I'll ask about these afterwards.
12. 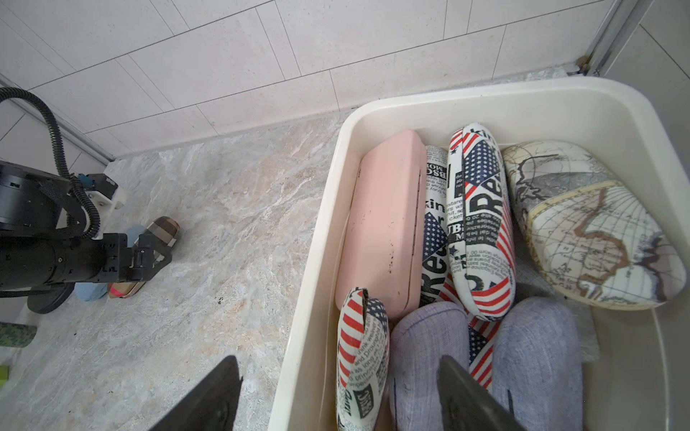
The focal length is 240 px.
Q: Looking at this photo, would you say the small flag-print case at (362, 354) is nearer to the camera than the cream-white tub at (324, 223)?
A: Yes
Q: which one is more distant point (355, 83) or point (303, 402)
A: Point (355, 83) is farther.
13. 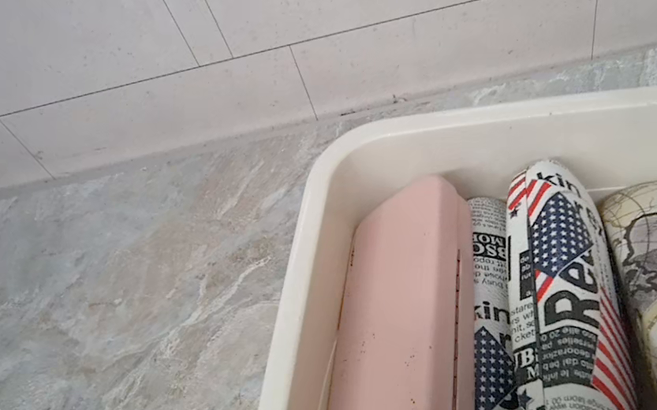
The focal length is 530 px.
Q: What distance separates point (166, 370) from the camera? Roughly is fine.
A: Depth: 47 cm.
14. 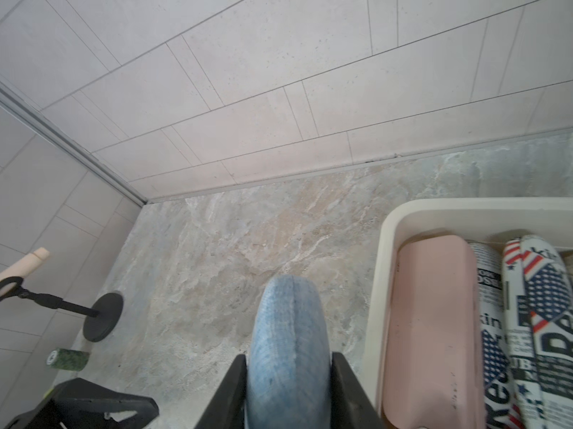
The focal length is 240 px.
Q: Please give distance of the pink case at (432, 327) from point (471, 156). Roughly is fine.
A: They're about 39 cm apart.
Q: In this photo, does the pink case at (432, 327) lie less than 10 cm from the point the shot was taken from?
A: No
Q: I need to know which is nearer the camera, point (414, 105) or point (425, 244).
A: Point (425, 244), it seems.
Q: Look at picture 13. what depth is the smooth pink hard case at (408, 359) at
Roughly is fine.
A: Around 21 cm.
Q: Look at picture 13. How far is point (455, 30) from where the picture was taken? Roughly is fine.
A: It's roughly 55 cm from the lens.
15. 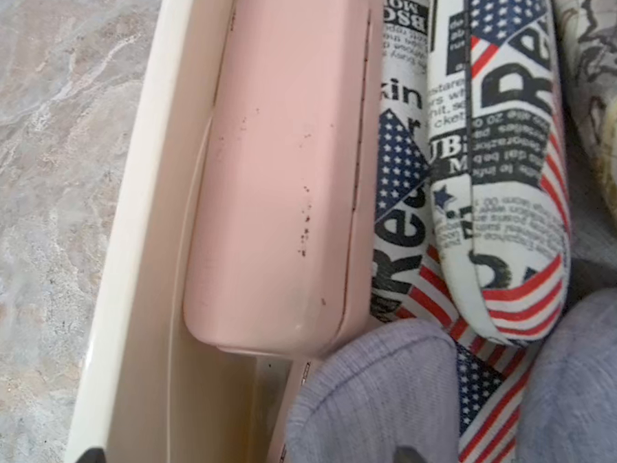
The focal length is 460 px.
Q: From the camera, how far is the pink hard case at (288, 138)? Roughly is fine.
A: Estimated at 16 cm.
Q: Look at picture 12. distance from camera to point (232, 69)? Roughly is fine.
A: It's about 49 cm away.
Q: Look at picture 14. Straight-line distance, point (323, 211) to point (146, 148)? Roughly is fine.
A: approx 50 cm
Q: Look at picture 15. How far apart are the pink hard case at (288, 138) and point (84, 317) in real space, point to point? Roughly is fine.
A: About 24 cm, straight-line.
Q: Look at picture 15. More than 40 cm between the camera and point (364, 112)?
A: No
